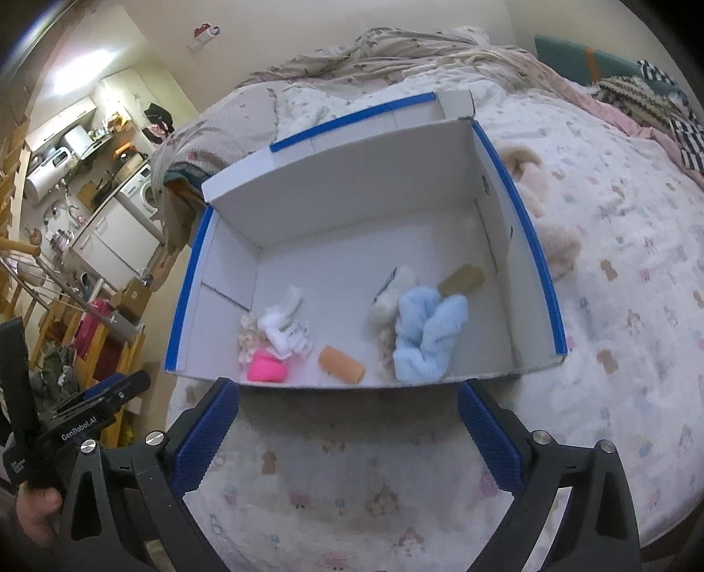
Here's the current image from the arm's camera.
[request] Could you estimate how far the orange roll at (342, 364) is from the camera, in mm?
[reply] 278 mm
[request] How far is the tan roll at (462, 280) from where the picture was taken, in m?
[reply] 0.248 m
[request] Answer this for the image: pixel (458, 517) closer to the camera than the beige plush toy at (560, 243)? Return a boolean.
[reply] true
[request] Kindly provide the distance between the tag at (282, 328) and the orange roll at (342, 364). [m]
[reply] 0.093 m
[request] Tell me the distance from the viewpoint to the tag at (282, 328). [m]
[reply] 0.322 m
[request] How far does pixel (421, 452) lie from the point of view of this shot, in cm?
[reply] 21.4 cm
